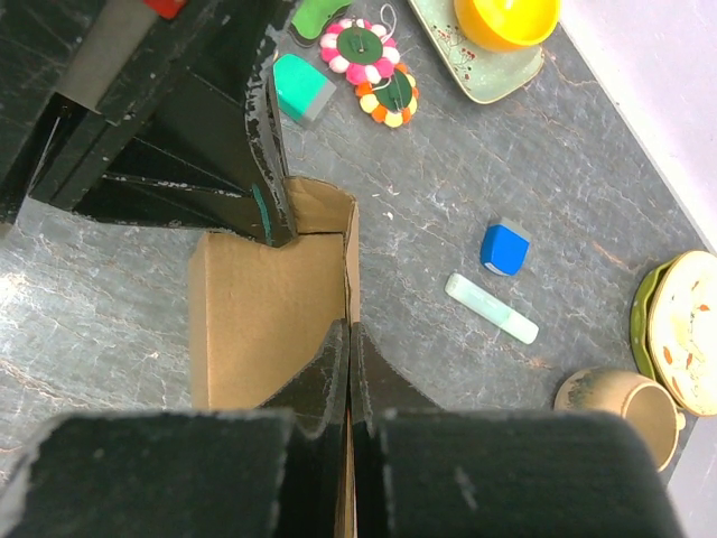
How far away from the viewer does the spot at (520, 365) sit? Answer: 46.4cm
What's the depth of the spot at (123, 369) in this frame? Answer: 31.7cm
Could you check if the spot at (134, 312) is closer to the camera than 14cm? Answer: No
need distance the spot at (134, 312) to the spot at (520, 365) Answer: 37.4cm
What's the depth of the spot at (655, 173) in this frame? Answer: 58.2cm
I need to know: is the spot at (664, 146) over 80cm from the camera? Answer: No
